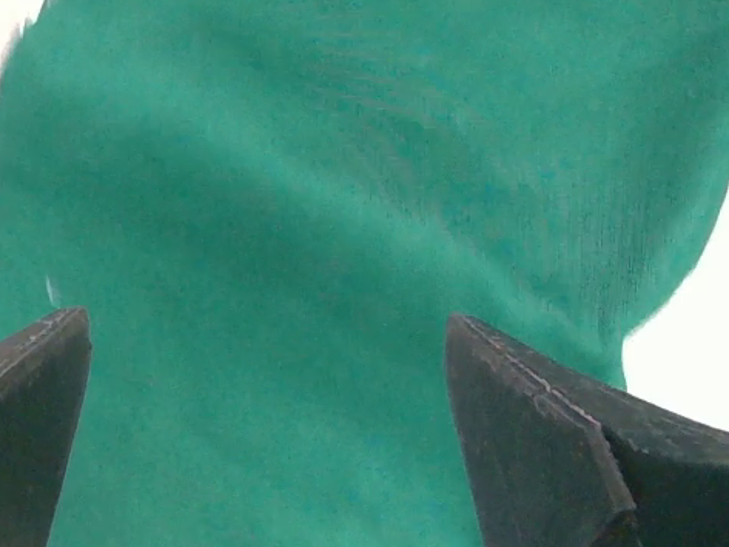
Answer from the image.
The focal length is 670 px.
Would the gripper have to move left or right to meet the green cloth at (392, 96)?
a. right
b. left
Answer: a
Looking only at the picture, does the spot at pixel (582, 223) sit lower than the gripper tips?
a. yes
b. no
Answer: b
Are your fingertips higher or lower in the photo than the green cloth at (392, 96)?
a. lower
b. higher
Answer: a
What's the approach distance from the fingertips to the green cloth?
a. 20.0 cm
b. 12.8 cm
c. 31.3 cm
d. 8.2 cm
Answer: b
